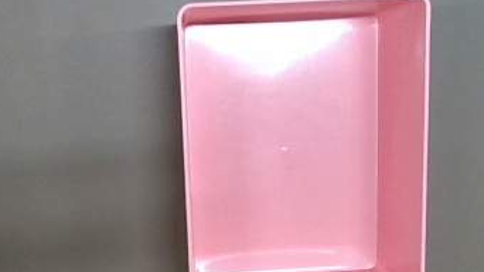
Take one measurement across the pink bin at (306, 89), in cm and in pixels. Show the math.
Physical size ≈ 25.3 cm
Edge pixels: (186, 164), (426, 153)
Size in the image = √((426 − 186)² + (164 − 153)²) = 240 px
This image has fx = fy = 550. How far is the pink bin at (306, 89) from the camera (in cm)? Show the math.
Depth = focal length × physical size ÷ size in the image = 550 × 25.3 ÷ 240 = 58.0 cm
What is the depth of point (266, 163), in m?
0.64
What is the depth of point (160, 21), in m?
0.61
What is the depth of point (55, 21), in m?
0.61
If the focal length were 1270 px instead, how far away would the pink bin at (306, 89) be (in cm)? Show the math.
Depth = focal length × physical size ÷ size in the image = 1270 × 25.3 ÷ 240 = 133.9 cm
